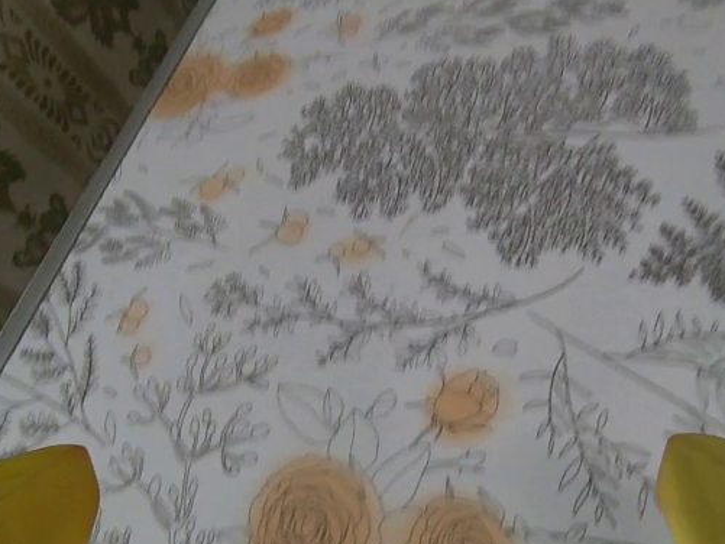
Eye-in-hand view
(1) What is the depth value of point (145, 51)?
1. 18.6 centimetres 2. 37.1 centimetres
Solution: 2. 37.1 centimetres
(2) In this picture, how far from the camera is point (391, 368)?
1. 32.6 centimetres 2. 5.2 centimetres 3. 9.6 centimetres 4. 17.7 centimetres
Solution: 4. 17.7 centimetres
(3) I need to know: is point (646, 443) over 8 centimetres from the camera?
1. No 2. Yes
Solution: 2. Yes
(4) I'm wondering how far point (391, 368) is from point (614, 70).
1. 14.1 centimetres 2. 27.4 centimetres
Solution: 1. 14.1 centimetres
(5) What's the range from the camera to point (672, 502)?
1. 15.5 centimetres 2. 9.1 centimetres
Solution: 2. 9.1 centimetres
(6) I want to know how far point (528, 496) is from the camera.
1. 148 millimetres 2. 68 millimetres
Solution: 1. 148 millimetres
